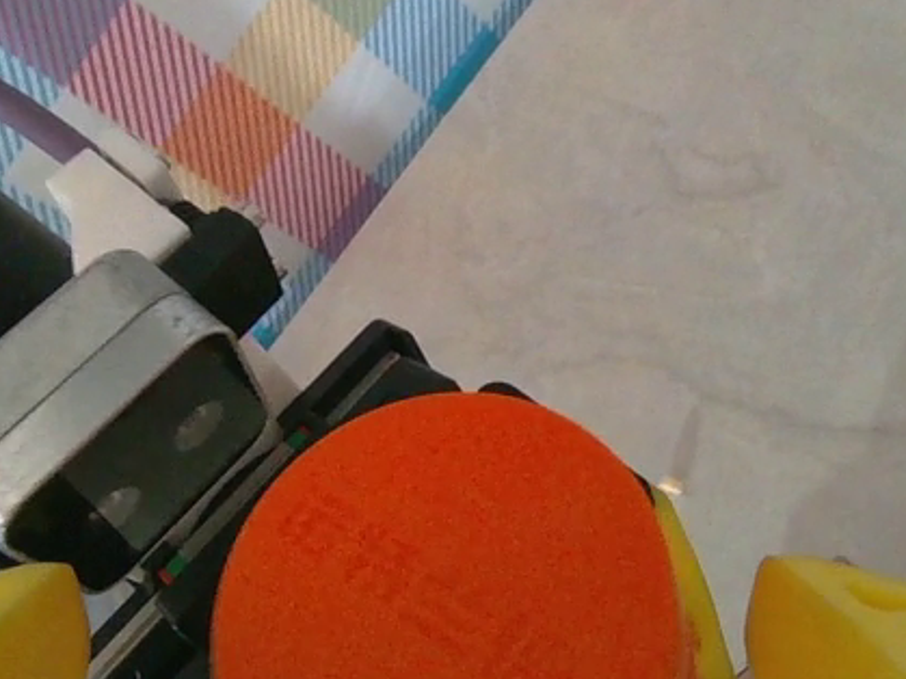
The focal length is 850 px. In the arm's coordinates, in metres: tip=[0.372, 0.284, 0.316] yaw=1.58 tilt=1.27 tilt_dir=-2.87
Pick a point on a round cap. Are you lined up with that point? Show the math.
Round cap: pixel (444, 606)
Where the gripper would land if it went straight down: (412, 606)
Error right in the image ≈ 0.008 m
Error up in the image ≈ -0.003 m
Image right, in the arm's axes = (cos(yaw), sin(yaw)) = (cos(1.58), sin(1.58)) = (-0.009, 1.000)
Image up, in the arm's axes = (-sin(yaw), cos(yaw)) = (-1.000, -0.009)
Move = error right × image right + error up × image up = 0.008 × (-0.009, 1.000) + (-0.003) × (-1.000, -0.009) = (0.003, 0.008) m
Target = tip + move = (0.372, 0.284) + (0.003, 0.008) = (0.375, 0.292) m
Distance to move = √(0.003² + 0.008²) = 0.009 m
Lined up (within 0.02 m)? 0.009 < 0.02, so yes
